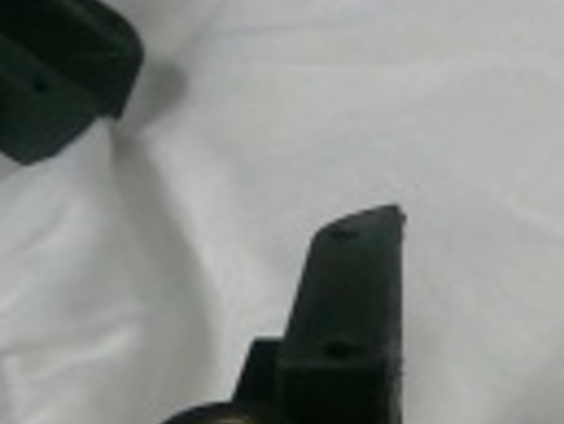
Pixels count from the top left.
* **the spot at (x=264, y=168) distance from viewpoint:** 26.5 cm
* **the spot at (x=347, y=63) depth from viewpoint:** 28.7 cm
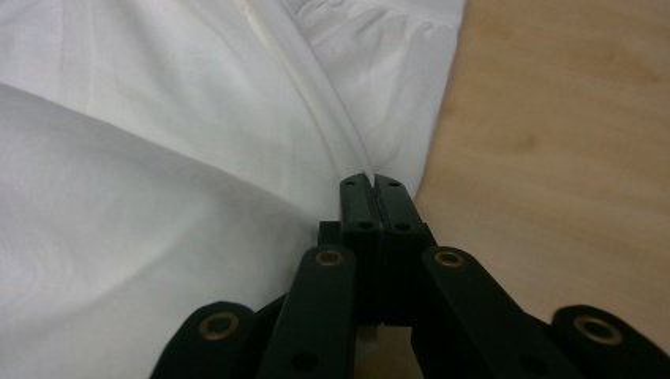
* **the spot at (x=65, y=202) distance from viewpoint:** 10.9 cm
* **the spot at (x=54, y=255) depth from viewpoint:** 10.1 cm
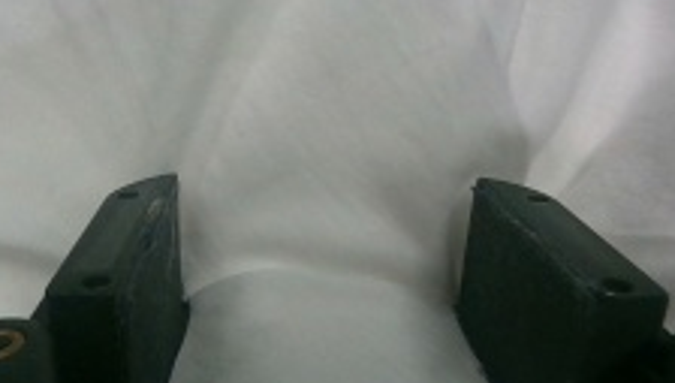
* **the spot at (x=432, y=242) distance from viewpoint:** 13.5 cm
* **the spot at (x=173, y=188) depth from viewpoint:** 11.2 cm
